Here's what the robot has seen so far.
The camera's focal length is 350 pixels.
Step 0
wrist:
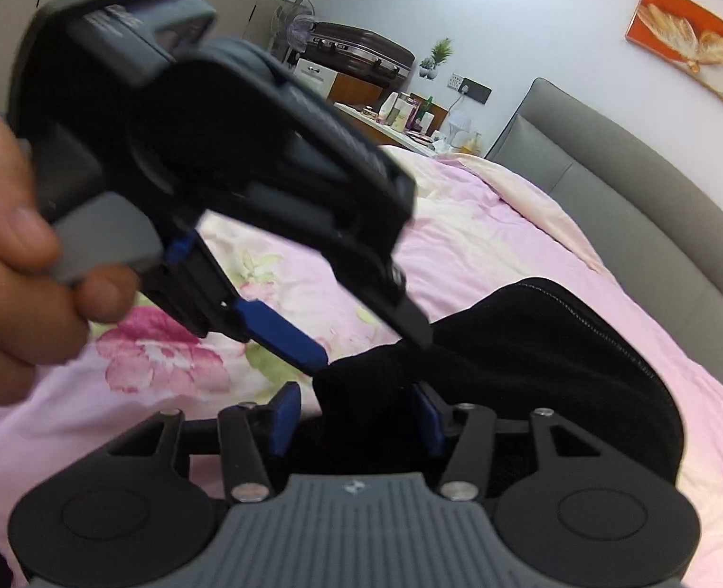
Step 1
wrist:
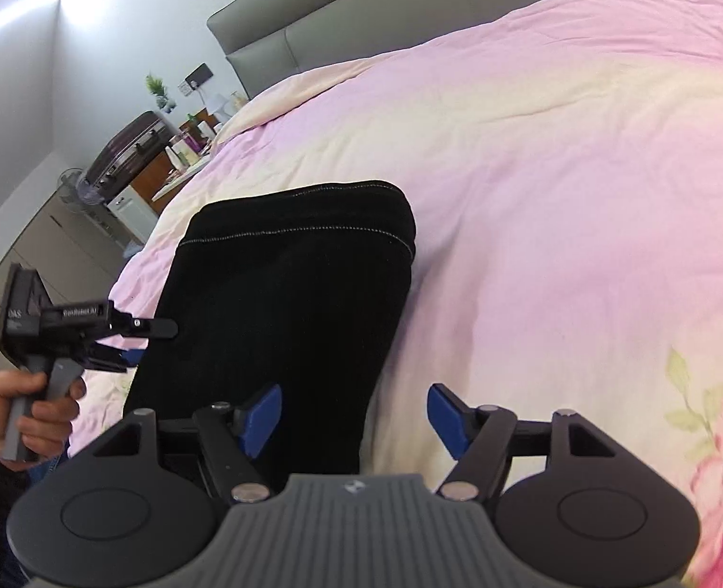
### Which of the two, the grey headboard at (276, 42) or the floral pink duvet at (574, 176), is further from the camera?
grey headboard

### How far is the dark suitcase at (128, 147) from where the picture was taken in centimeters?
149.8

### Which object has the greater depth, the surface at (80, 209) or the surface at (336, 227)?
surface at (80, 209)

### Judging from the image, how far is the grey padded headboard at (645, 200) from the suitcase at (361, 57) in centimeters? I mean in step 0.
142.6

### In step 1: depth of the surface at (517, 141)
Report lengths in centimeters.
33.2

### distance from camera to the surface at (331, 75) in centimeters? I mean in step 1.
81.2

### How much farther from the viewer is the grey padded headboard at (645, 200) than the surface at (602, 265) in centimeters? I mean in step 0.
15.4

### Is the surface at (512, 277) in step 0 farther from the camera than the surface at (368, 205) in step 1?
yes

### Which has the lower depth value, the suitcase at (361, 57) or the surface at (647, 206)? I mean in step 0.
surface at (647, 206)

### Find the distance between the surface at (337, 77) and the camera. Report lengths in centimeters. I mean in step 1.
80.0

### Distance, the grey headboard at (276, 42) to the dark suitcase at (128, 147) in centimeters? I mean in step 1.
104.3

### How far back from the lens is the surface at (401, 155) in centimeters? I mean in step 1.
41.5

